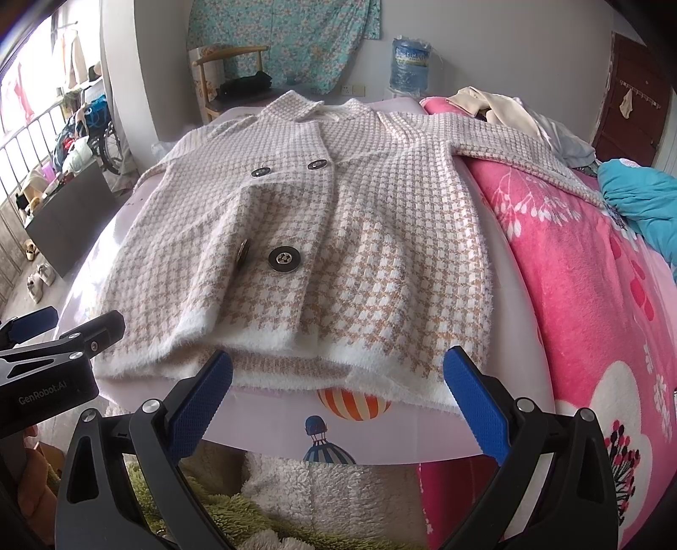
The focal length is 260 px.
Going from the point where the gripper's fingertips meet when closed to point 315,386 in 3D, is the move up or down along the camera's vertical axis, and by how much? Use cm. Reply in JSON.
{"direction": "down", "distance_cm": 3.7}

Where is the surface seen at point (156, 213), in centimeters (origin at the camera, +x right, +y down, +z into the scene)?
(-24.1, -9.0, 28.2)

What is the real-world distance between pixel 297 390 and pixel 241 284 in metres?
0.090

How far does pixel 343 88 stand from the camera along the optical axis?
1.480 metres

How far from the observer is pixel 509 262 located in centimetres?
23.3

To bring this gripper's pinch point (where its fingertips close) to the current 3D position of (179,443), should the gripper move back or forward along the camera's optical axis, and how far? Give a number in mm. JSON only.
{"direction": "back", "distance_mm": 73}

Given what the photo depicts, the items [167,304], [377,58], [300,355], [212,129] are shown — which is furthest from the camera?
[377,58]

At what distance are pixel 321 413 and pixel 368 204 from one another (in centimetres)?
19.5

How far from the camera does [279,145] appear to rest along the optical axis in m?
0.374

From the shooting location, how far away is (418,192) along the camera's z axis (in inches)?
11.14

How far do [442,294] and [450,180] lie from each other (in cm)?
16.2

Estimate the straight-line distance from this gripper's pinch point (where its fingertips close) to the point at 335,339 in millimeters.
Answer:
45

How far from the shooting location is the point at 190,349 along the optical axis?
6.77 inches

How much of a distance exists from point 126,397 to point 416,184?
1.252 feet

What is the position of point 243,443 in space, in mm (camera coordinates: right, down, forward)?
(-65, 116, 150)

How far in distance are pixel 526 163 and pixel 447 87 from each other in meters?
1.673

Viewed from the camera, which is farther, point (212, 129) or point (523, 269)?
point (212, 129)

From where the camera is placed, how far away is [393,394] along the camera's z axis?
16.9 centimetres

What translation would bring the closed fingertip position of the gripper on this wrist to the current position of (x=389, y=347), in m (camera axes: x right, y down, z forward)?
(0.035, 0.009, 0.038)

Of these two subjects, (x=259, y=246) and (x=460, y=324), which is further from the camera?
(x=259, y=246)

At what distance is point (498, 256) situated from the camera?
0.236 meters

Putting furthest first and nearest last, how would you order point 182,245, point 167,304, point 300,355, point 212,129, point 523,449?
point 212,129 → point 182,245 → point 167,304 → point 300,355 → point 523,449

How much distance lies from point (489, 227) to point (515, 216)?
62 millimetres

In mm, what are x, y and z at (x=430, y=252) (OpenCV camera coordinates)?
(89, -25, 231)

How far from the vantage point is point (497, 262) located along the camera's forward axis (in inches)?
9.09

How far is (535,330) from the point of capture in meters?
0.185

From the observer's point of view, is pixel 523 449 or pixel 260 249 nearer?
pixel 523 449
